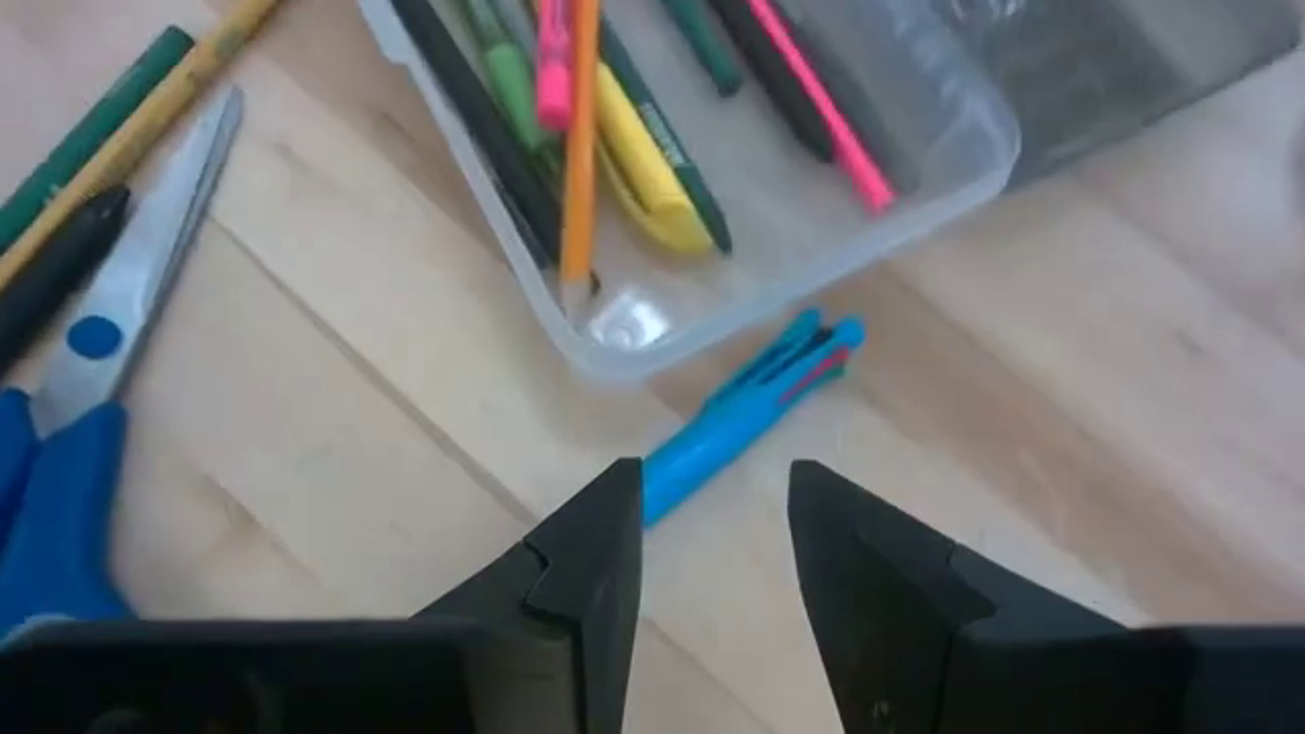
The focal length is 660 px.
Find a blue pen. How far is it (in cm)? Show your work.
Position in the image: (745, 408)
Opposite edges: (718, 387), (761, 434)
Span in pixels = sqrt((761 - 718)**2 + (434 - 387)**2) = 64 px
Actual span ~ 1.6 cm
Depth = focal length * actual span / span in pixels = 660 * 1.6 / 64 = 16.5 cm
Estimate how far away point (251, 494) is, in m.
0.155
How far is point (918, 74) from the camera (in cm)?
18.0
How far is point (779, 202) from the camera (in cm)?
19.6
